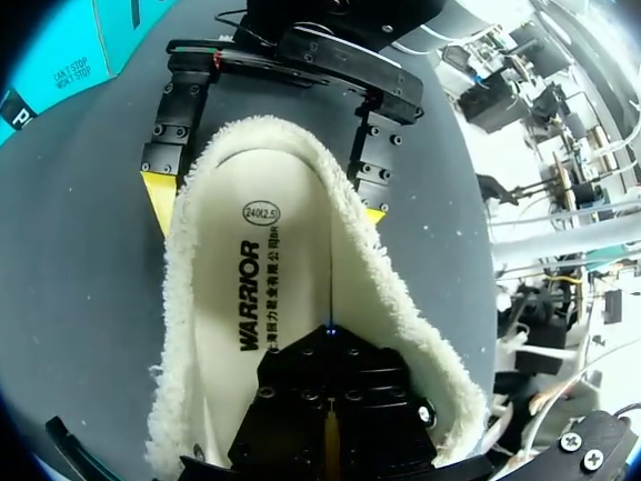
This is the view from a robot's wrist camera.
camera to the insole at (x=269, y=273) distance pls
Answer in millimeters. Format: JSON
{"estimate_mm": 103}
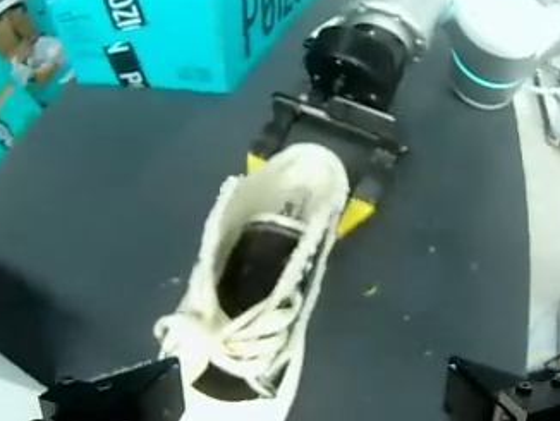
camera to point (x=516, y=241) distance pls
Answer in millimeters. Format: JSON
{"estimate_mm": 310}
